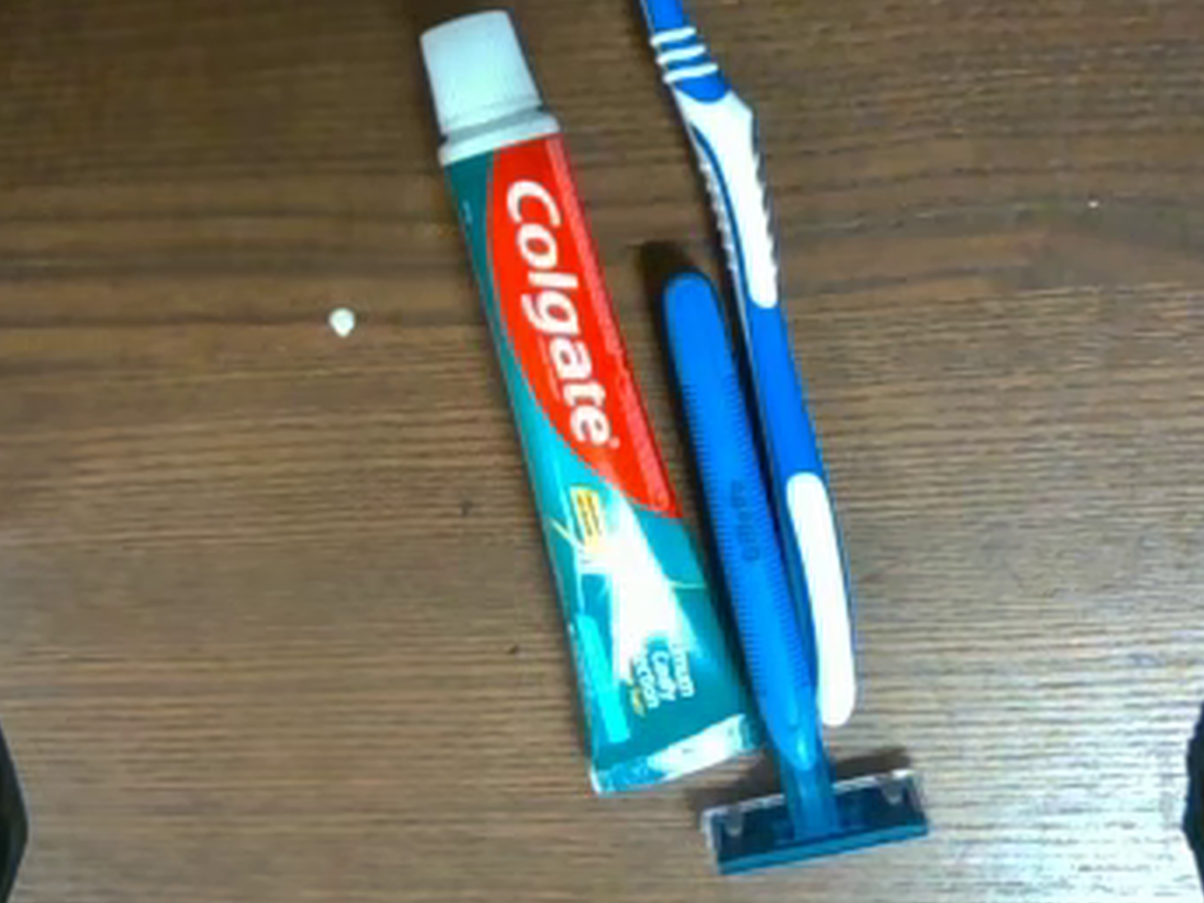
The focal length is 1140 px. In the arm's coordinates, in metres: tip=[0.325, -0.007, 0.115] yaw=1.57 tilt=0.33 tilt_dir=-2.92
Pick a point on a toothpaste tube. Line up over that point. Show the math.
Toothpaste tube: at (572, 435)
Going straight down, the gripper lands at: (608, 494)
Gap right in the image ≈ -0.006 m
Gap up in the image ≈ 0.011 m
Image right, in the arm's axes = (cos(yaw), sin(yaw)) = (cos(1.57), sin(1.57)) = (0.001, 1.000)
Image up, in the arm's axes = (-sin(yaw), cos(yaw)) = (-1.000, 0.001)
Move = gap right × image right + gap up × image up = -0.006 × (0.001, 1.000) + 0.011 × (-1.000, 0.001) = (-0.011, -0.006) m
New position = tip + move = (0.325, -0.007) + (-0.011, -0.006) = (0.314, -0.013) m
Length of the move = √((-0.011)² + (-0.006)²) = 0.013 m
Lined up before moving (within 0.02 m)? 0.013 < 0.02, so yes
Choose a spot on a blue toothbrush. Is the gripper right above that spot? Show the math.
Blue toothbrush: at (715, 120)
Going straight down, the gripper lands at: (608, 494)
Gap right in the image ≈ 0.018 m
Gap up in the image ≈ 0.066 m
Image right, in the arm's axes = (cos(yaw), sin(yaw)) = (cos(1.57), sin(1.57)) = (0.001, 1.000)
Image up, in the arm's axes = (-sin(yaw), cos(yaw)) = (-1.000, 0.001)
Move = gap right × image right + gap up × image up = 0.018 × (0.001, 1.000) + 0.066 × (-1.000, 0.001) = (-0.066, 0.018) m
New position = tip + move = (0.325, -0.007) + (-0.066, 0.018) = (0.259, 0.011) m
Length of the move = √((-0.066)² + 0.018²) = 0.068 m
Lined up (within 0.02 m)? 0.068 ≥ 0.02, so no
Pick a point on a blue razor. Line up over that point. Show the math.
Blue razor: at (747, 607)
Going straight down, the gripper lands at: (608, 494)
Gap right in the image ≈ 0.026 m
Gap up in the image ≈ -0.021 m
Image right, in the arm's axes = (cos(yaw), sin(yaw)) = (cos(1.57), sin(1.57)) = (0.001, 1.000)
Image up, in the arm's axes = (-sin(yaw), cos(yaw)) = (-1.000, 0.001)
Move = gap right × image right + gap up × image up = 0.026 × (0.001, 1.000) + (-0.021) × (-1.000, 0.001) = (0.021, 0.026) m
New position = tip + move = (0.325, -0.007) + (0.021, 0.026) = (0.346, 0.019) m
Length of the move = √(0.021² + 0.026²) = 0.033 m
Lined up before moving (within 0.02 m)? 0.033 ≥ 0.02, so no
